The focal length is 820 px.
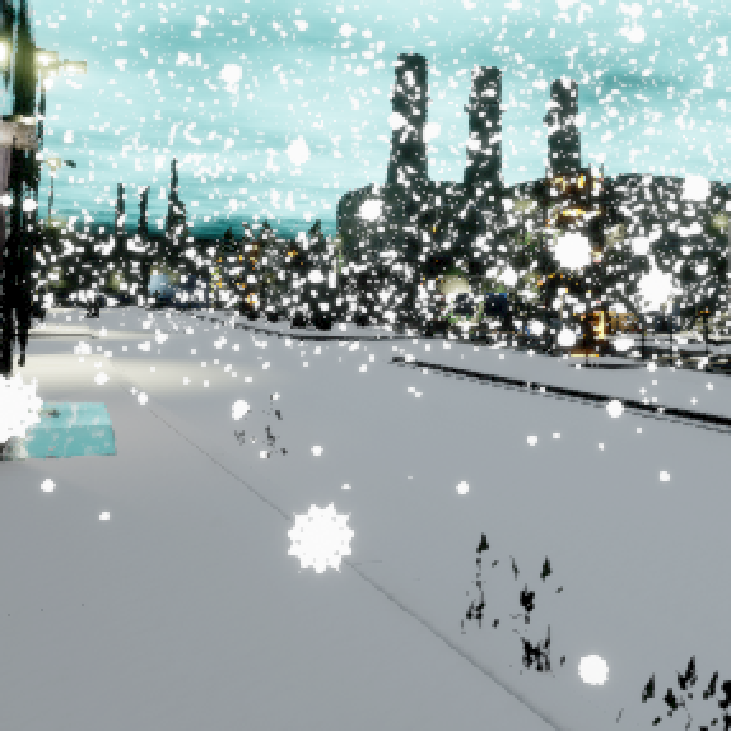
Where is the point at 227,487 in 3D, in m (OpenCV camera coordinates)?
(-1.67, 1.43, 10.96)

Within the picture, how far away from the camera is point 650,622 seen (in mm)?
7349

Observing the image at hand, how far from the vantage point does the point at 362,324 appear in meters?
70.9

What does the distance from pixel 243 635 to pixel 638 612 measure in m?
3.51

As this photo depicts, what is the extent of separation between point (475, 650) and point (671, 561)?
3.85 m

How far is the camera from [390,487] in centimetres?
1224

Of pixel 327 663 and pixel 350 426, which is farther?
pixel 350 426

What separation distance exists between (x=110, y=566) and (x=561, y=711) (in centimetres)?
436

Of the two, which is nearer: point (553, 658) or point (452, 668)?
point (452, 668)

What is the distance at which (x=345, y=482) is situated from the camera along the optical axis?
1255 centimetres

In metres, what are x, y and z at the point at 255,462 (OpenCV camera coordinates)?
(-1.70, 1.43, 13.95)

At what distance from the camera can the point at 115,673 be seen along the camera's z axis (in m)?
5.84

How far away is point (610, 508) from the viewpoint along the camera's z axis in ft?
36.8

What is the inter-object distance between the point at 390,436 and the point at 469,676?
1085cm

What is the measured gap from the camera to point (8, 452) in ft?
42.0

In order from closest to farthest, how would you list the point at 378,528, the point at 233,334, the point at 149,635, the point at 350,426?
1. the point at 149,635
2. the point at 378,528
3. the point at 350,426
4. the point at 233,334

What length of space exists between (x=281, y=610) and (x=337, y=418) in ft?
39.0

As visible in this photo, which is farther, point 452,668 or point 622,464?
point 622,464

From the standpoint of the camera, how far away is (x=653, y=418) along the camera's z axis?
19.7 meters

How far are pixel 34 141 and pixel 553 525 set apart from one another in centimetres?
1132

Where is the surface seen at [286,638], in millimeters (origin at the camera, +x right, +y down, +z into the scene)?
(-520, 1871, 6378)

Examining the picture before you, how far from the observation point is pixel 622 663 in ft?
21.6

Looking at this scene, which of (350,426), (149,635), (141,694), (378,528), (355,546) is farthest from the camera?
(350,426)
